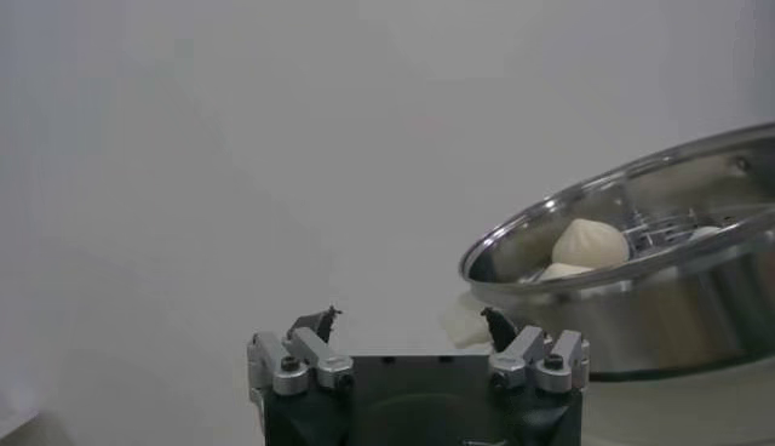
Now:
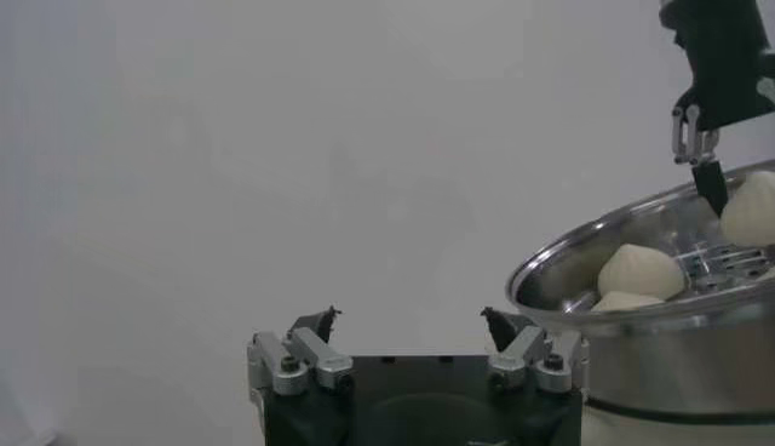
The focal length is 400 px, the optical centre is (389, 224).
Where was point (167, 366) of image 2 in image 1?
[149, 348]
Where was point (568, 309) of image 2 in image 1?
[521, 283]
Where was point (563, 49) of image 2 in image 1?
[526, 29]
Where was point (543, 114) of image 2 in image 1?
[507, 95]
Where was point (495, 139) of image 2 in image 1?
[461, 121]
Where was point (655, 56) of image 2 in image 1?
[617, 35]
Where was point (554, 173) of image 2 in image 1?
[518, 153]
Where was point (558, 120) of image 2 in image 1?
[522, 100]
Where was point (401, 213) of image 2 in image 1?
[370, 195]
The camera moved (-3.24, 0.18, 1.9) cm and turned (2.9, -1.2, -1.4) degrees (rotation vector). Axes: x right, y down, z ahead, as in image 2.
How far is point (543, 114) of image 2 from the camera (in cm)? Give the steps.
Match in image 1: (507, 95)
Lens distortion: small
Without the rotation = (507, 95) rotated by (-2.9, 1.2, 1.4) degrees = (517, 119)
Disparity in x = 517 − 543 = -26 px
Pixels from centre = 517 − 389 = 128 px
Depth = (focal length × move right − pixels from centre × move ahead) / disparity = (400 × (-3.24) − 128 × 1.9) / (-26) = (-1296 − 243.2) / (-26) = -1539.2 / (-26) = 59.2 cm
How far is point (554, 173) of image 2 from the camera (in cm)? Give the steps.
Match in image 1: (518, 153)
Lens distortion: small
Without the rotation = (518, 153) rotated by (-2.9, 1.2, 1.4) degrees = (528, 177)
Disparity in x = 528 − 554 = -26 px
Pixels from centre = 528 − 389 = 139 px
Depth = (focal length × move right − pixels from centre × move ahead) / disparity = (400 × (-3.24) − 139 × 1.9) / (-26) = (-1296 − 264.1) / (-26) = -1560.1 / (-26) = 60.0 cm
